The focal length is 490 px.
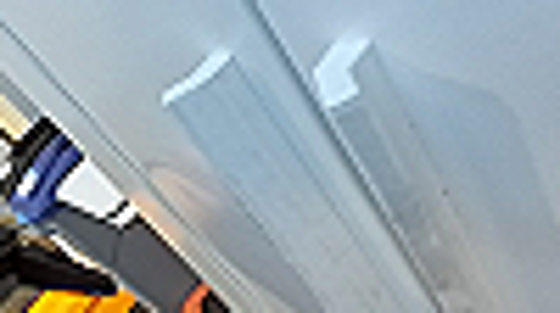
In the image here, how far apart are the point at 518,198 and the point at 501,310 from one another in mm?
85

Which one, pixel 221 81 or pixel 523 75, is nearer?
pixel 523 75

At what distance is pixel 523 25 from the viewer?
0.123 m

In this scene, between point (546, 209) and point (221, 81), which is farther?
point (221, 81)

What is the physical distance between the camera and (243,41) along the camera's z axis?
0.190 metres

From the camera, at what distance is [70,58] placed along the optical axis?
13.02 inches

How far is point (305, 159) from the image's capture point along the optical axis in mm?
228

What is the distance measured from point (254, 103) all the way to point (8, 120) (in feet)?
6.399

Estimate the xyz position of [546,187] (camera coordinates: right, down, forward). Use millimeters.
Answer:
(81, 9, 161)

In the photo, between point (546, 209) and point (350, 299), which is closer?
point (546, 209)

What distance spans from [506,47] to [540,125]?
27 millimetres

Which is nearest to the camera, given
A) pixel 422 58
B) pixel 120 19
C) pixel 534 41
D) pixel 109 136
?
pixel 534 41

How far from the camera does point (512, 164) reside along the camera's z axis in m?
0.162

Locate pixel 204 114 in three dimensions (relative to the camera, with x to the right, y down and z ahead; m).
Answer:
(-0.032, -0.018, 0.204)

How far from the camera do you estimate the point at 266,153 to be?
22.1 centimetres

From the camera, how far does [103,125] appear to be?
1.328ft

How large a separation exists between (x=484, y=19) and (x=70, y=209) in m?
1.419

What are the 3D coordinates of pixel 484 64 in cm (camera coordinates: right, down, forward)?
(5.5, -2.5, 13.8)

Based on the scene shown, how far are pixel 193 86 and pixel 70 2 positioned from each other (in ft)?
0.390

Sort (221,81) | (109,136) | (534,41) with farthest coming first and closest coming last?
1. (109,136)
2. (221,81)
3. (534,41)

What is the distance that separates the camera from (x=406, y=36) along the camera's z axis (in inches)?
5.75

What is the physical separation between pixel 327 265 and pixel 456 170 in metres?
0.098

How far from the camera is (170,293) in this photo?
5.430ft
